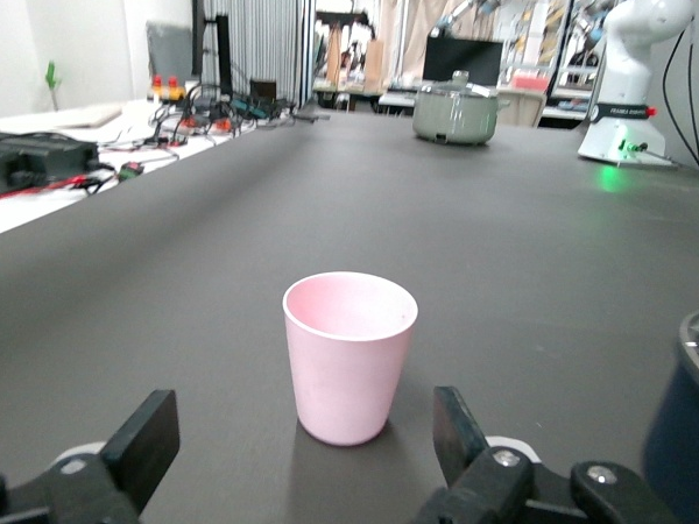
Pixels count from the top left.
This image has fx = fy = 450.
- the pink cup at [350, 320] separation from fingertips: 123 millimeters
